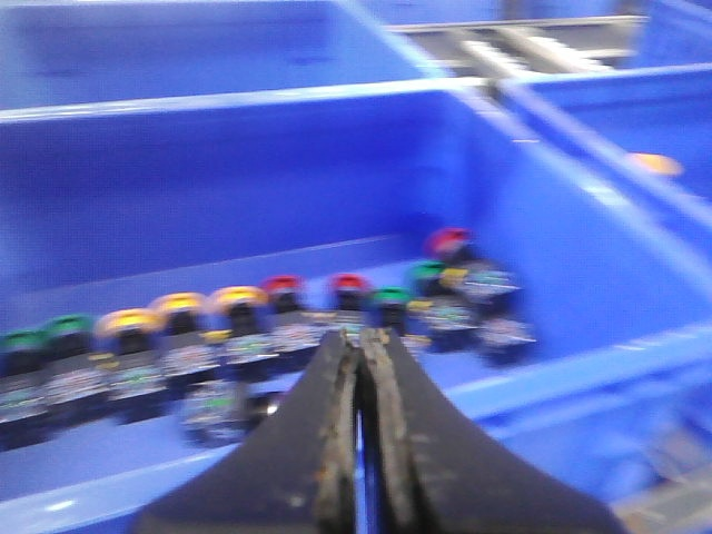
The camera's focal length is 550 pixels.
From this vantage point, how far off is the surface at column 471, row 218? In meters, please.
0.504 meters
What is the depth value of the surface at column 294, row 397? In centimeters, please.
8.8 centimeters
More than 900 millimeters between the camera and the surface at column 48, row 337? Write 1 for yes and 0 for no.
0
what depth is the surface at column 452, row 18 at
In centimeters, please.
114.4 centimeters
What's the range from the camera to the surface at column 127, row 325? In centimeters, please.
40.5 centimeters
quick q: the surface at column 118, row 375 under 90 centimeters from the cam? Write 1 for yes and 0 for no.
1
